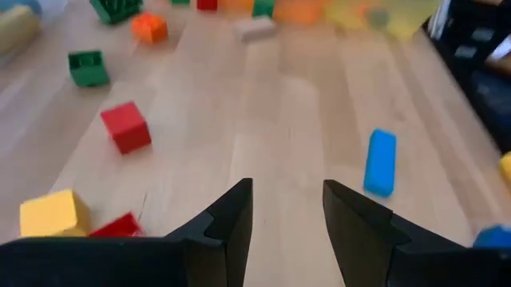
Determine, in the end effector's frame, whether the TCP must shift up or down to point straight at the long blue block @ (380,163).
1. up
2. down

2

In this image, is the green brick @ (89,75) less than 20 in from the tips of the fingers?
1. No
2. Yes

2

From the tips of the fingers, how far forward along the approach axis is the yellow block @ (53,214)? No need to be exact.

2 in

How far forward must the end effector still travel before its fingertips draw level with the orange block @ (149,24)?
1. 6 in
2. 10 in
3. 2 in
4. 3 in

2

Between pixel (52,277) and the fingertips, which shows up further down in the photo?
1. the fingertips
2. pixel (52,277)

2

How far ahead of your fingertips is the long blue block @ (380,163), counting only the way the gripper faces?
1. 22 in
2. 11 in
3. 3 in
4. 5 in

4

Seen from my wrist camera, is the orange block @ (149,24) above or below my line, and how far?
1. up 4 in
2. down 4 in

1

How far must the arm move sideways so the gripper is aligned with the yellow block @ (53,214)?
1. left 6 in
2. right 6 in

1

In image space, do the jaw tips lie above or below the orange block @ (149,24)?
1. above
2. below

2

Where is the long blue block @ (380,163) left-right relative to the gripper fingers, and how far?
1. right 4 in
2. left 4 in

1

